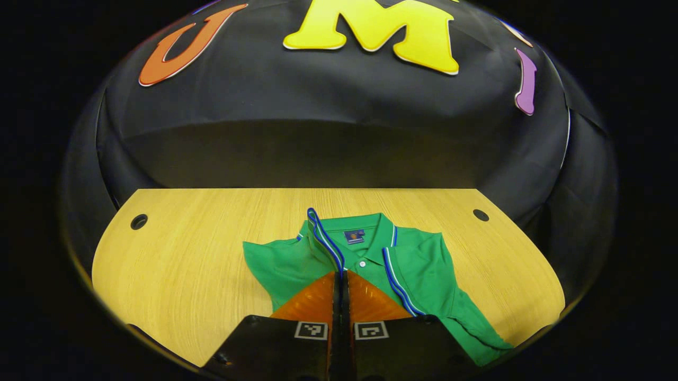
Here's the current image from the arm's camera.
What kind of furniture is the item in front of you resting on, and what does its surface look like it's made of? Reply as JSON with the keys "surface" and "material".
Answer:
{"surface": "table", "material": "wood"}
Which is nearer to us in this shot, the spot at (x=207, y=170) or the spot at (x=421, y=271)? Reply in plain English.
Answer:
The spot at (x=421, y=271), by the look of it.
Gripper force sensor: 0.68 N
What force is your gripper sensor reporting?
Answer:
0.68 N
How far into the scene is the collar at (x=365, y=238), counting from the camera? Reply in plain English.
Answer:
I'd estimate 9 inches.
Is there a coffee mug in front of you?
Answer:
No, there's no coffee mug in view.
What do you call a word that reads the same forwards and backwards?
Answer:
A word that reads the same in both directions is called a palindrome.
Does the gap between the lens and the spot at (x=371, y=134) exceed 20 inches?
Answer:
No.
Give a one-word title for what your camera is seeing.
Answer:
Laundry
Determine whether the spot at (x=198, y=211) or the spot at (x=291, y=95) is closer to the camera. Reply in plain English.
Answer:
Going with the spot at (x=291, y=95).
